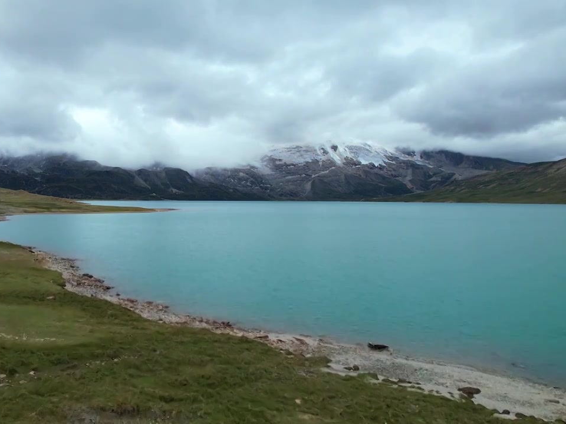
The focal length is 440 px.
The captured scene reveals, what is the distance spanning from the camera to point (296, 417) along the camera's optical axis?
48.5 feet

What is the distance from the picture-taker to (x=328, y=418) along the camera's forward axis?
15.0 metres

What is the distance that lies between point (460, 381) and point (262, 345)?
9.97m

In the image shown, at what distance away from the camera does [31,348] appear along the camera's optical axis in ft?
61.3

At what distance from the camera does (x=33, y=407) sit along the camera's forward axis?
1304 centimetres

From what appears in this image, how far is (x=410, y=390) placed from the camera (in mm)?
19431

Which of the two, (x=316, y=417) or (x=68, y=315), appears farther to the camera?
(x=68, y=315)

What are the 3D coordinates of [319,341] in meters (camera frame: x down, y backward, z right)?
(8.10, -27.62, 2.20)

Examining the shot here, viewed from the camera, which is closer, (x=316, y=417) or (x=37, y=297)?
(x=316, y=417)

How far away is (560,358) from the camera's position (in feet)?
87.6

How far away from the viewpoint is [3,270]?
36436mm

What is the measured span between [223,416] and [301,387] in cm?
461

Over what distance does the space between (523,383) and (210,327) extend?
692 inches

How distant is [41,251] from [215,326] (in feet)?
141

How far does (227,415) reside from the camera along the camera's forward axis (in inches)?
567

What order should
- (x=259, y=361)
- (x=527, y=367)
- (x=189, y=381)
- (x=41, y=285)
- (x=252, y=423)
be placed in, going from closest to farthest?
(x=252, y=423), (x=189, y=381), (x=259, y=361), (x=527, y=367), (x=41, y=285)

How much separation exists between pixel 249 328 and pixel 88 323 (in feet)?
34.6

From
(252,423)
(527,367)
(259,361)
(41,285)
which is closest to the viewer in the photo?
(252,423)

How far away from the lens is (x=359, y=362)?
23.6 m

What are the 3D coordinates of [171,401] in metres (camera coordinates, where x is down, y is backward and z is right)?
(6.64, -15.04, -3.89)

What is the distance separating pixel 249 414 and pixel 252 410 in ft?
0.89

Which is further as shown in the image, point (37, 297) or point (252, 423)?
point (37, 297)

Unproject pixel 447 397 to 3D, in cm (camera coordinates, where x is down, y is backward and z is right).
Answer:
(774, -1890, 677)
